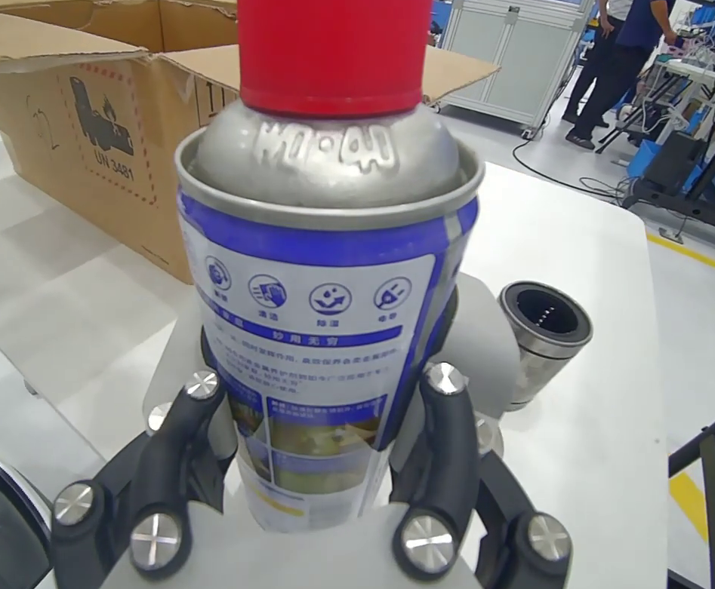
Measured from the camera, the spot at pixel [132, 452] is 7.8 cm away.
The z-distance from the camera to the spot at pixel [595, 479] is 22.3 cm.
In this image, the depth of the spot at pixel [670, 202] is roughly 217.6 cm.
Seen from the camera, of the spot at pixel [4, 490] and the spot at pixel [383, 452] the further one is the spot at pixel [4, 490].
